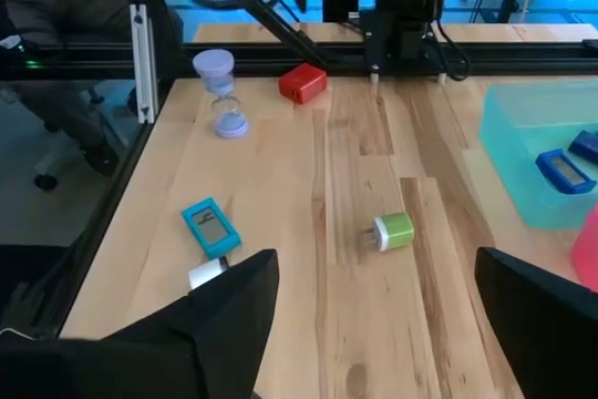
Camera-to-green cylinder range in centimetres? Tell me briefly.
That's 34.7 cm.

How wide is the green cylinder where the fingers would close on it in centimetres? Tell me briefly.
I'd estimate 3.8 cm.

